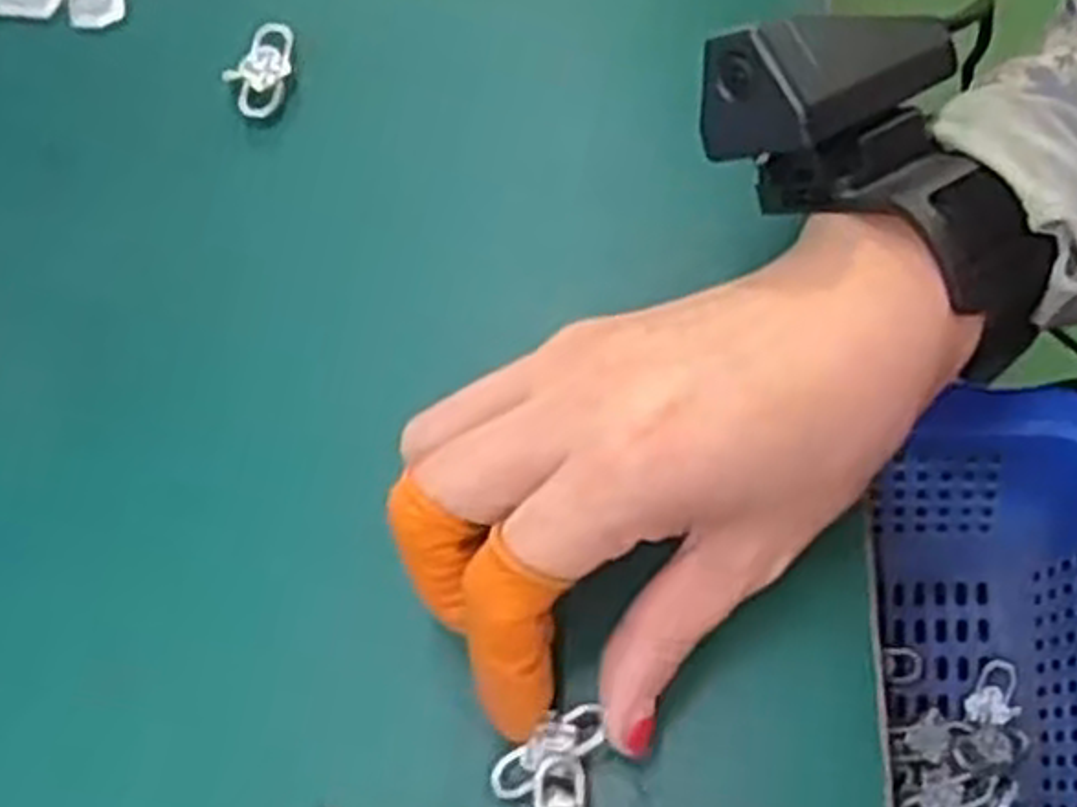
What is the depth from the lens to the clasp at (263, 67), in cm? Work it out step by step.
Edges: (264, 24), (263, 125)
True size parallel to the image plane ≈ 2.9 cm
Size in the image = √((264 − 263)² + (125 − 24)²) = 101 px
Focal length ≈ 1330 px
Distance from the camera = focal length × true size ÷ size in the image = 1330 × 2.9 ÷ 101 = 38.2 cm
